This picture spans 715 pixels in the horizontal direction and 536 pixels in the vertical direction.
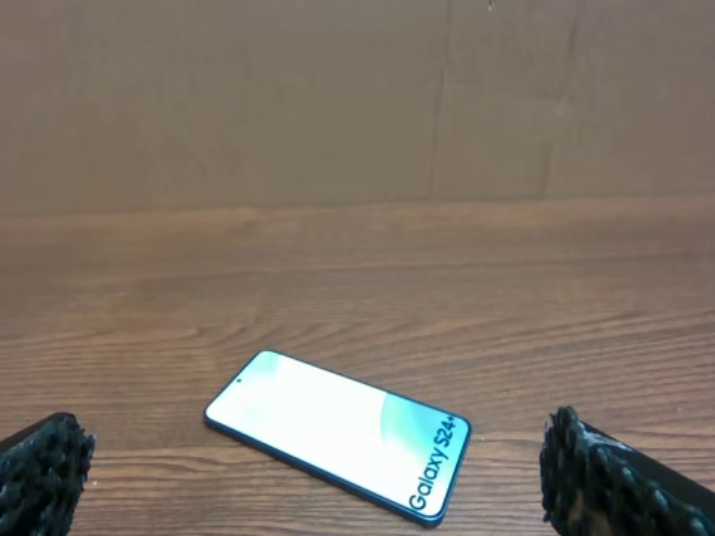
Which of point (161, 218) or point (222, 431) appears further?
point (161, 218)

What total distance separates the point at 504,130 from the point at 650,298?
261mm

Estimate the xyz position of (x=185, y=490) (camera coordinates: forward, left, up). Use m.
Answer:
(0.265, 0.097, -0.126)

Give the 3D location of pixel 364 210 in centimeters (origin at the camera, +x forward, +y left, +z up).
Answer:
(59.2, -0.7, 7.0)

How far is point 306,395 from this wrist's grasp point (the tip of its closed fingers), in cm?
22.2

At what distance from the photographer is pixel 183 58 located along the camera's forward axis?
1.700ft

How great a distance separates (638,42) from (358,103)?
32.1 centimetres

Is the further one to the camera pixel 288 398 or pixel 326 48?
pixel 326 48

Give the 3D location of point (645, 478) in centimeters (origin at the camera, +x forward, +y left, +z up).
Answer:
(7.3, -4.2, -3.1)

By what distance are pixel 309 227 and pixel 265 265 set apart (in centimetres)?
9.6

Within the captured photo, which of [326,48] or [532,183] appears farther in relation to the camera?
[532,183]

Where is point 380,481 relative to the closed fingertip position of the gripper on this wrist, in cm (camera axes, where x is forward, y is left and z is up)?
(16.7, -2.0, -8.1)

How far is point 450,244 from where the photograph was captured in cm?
51.8

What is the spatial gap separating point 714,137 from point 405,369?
1.787 feet

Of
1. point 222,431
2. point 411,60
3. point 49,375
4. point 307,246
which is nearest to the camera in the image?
point 222,431

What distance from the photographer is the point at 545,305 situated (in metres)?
0.426

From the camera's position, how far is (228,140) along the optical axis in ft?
1.855

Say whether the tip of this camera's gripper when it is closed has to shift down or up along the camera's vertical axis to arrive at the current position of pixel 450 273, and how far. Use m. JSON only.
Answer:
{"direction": "up", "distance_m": 0.029}

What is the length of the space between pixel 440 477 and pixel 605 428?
4.74 inches

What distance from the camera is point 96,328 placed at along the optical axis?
388 millimetres

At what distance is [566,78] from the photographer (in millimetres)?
574

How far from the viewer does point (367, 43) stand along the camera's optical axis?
1.748 feet

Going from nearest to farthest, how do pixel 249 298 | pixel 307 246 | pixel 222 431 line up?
pixel 222 431, pixel 249 298, pixel 307 246

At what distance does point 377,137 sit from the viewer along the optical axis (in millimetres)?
584

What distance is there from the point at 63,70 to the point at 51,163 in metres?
0.111

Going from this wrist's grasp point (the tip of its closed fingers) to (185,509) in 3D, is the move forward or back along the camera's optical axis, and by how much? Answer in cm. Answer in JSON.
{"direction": "forward", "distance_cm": 16.0}

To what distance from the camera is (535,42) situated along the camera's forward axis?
0.552 meters
